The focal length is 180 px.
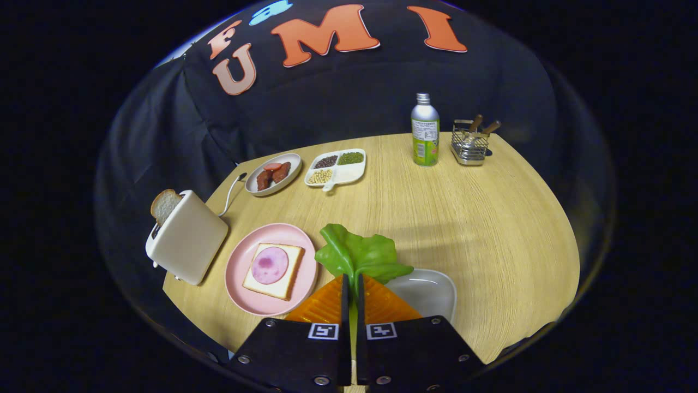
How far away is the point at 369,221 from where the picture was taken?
326 millimetres

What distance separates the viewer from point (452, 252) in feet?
0.790

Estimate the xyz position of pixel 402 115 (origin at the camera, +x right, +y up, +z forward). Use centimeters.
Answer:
(17.8, 37.2, 56.7)

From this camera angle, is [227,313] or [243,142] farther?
[243,142]

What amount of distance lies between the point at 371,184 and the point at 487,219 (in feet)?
0.848

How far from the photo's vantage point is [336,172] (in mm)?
443

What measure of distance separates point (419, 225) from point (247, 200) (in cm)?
48.7

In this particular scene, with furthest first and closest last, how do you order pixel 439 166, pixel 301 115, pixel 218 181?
1. pixel 218 181
2. pixel 301 115
3. pixel 439 166

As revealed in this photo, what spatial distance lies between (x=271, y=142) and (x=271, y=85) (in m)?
0.361

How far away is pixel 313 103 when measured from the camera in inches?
23.53

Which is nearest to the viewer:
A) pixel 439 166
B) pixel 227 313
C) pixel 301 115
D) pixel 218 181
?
pixel 227 313

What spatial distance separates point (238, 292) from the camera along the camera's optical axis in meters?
0.239

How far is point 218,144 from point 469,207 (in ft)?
4.164

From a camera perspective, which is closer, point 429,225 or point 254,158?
point 429,225

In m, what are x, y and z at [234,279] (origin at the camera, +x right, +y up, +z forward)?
(-0.235, -0.170, 0.262)

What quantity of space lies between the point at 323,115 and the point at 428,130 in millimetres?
493

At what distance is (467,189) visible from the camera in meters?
0.322

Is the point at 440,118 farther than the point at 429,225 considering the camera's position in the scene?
Yes

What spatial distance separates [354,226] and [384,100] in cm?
52.5

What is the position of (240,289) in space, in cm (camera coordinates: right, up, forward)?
(-21.3, -18.3, 24.7)

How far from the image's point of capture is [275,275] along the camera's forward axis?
24.5 cm

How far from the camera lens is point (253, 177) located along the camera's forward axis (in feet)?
1.813

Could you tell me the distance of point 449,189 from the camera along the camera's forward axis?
33.5 cm
